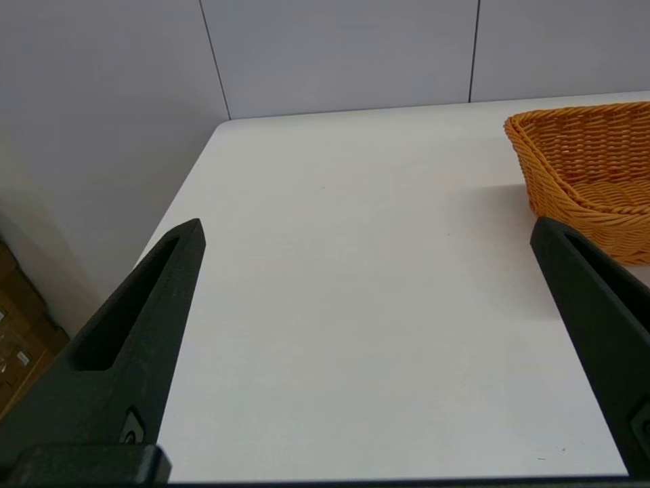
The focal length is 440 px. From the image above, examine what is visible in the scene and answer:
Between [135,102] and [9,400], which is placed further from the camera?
[9,400]

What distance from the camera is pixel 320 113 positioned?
0.71 m

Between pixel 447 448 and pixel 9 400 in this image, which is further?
pixel 9 400

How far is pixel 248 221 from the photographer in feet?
1.64

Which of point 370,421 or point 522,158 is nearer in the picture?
point 370,421

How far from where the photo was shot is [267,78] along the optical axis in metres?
0.68

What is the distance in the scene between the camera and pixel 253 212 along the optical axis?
0.51 m

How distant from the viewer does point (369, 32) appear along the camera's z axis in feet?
2.08

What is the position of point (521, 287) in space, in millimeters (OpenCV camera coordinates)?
(177, 39, 385)

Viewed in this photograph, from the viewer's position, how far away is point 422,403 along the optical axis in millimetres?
310

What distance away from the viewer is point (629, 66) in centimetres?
65.3

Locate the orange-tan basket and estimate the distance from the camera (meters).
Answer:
[634, 156], 0.461 meters

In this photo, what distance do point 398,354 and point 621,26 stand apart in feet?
2.02

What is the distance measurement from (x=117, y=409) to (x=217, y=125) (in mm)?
713

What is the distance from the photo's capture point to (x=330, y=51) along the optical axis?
2.140 ft

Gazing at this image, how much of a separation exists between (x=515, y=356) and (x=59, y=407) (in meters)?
0.33

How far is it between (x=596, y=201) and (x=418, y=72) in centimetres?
34.0

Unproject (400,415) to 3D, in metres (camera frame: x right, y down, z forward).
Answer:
(0.053, 0.121, 0.304)
